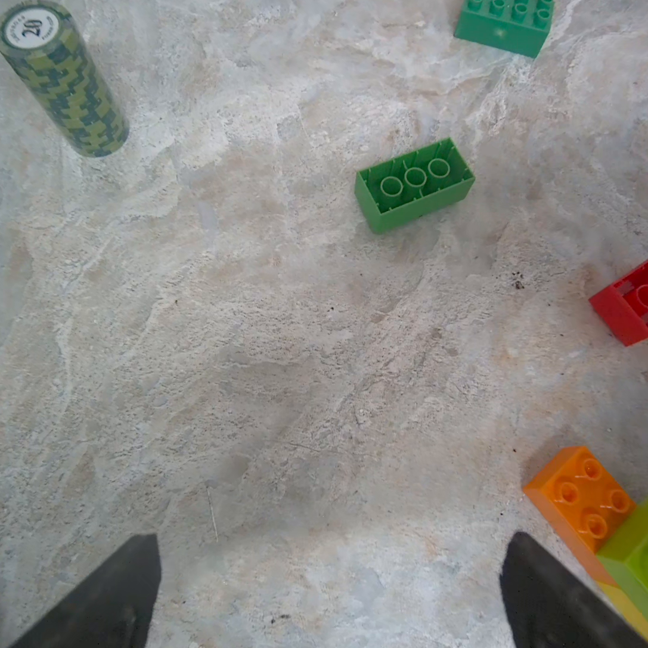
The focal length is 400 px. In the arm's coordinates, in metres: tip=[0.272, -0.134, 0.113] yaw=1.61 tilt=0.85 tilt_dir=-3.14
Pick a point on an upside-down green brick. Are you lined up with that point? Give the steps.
Upside-down green brick: pixel (415, 183)
Where the gripper would land if it went straight down: (322, 517)
Gap right in the image: about 0.055 m
Gap up in the image: about 0.172 m
Image right, in the arm's axes = (cos(yaw), sin(yaw)) = (cos(1.61), sin(1.61)) = (-0.039, 0.999)
Image up, in the arm's axes = (-sin(yaw), cos(yaw)) = (-0.999, -0.039)
Move = gap right * image right + gap up * image up = 0.055 * (-0.039, 0.999) + 0.172 * (-0.999, -0.039) = (-0.174, 0.048) m
Target = tip + move = (0.272, -0.134) + (-0.174, 0.048) = (0.098, -0.086) m
Length of the move = sqrt((-0.174)^2 + 0.048^2) = 0.180 m
Lined up (within 0.02 m)? 0.180 >= 0.02, so no
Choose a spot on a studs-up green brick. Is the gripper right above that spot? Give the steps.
Studs-up green brick: pixel (504, 16)
Where the gripper would land if it went straight down: (322, 517)
Gap right in the image: about 0.126 m
Gap up in the image: about 0.301 m
Image right, in the arm's axes = (cos(yaw), sin(yaw)) = (cos(1.61), sin(1.61)) = (-0.039, 0.999)
Image up, in the arm's axes = (-sin(yaw), cos(yaw)) = (-0.999, -0.039)
Move = gap right * image right + gap up * image up = 0.126 * (-0.039, 0.999) + 0.301 * (-0.999, -0.039) = (-0.306, 0.114) m
Target = tip + move = (0.272, -0.134) + (-0.306, 0.114) = (-0.034, -0.020) m
Length of the move = sqrt((-0.306)^2 + 0.114^2) = 0.327 m
Lined up (within 0.02 m)? 0.327 >= 0.02, so no
